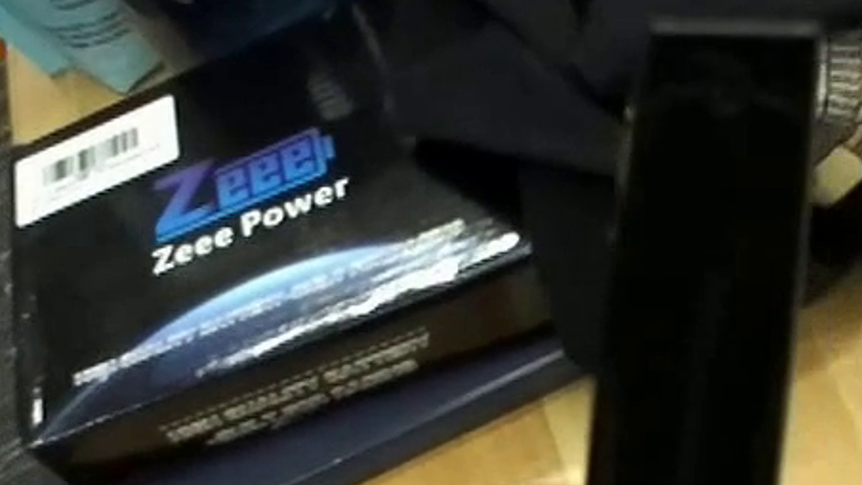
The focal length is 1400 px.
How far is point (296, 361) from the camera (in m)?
0.41
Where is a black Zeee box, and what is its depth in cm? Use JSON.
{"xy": [256, 268], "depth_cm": 42.6}
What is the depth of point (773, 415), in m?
0.15
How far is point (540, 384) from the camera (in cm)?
42.4
